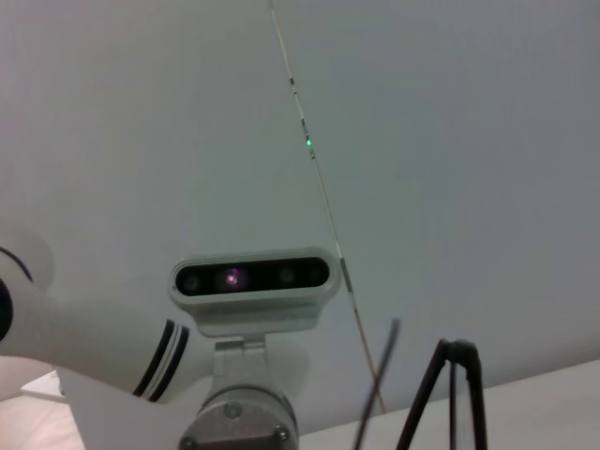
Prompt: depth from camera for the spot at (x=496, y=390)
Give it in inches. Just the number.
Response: 28.4

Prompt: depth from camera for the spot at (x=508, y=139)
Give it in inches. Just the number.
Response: 27.1

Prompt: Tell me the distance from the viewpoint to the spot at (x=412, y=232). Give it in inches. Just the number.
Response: 27.9

